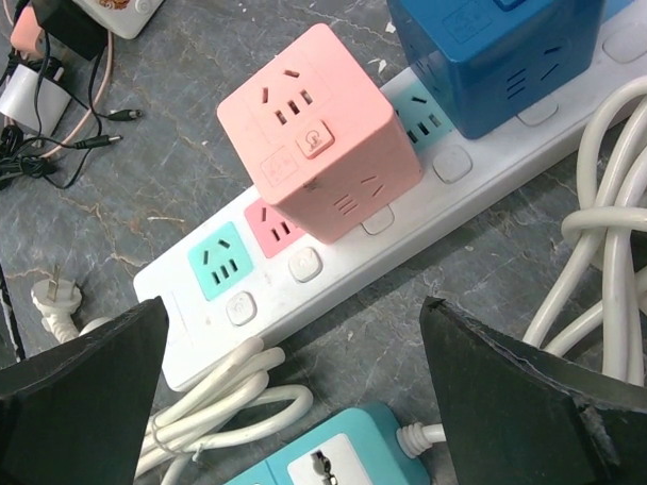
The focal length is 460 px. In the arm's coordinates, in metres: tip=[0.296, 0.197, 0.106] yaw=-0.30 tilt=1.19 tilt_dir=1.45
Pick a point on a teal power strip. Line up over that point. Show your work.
Teal power strip: at (342, 470)
Going straight down, the gripper lands at: (373, 335)
Gap right in the picture ≈ -0.008 m
Gap up in the picture ≈ -0.061 m
Picture right, in the arm's axes = (cos(yaw), sin(yaw)) = (cos(-0.30), sin(-0.30)) = (0.955, -0.296)
Picture up, in the arm's axes = (-sin(yaw), cos(yaw)) = (0.296, 0.955)
Move = gap right · picture right + gap up · picture up = -0.008 · (0.955, -0.296) + (-0.061) · (0.296, 0.955) = (-0.026, -0.056) m
Target = tip + move = (0.296, 0.197) + (-0.026, -0.056) = (0.270, 0.141) m
Length of the move = √((-0.026)² + (-0.056)²) = 0.062 m
Lined up already (within 0.02 m)? 0.062 ≥ 0.02, so no
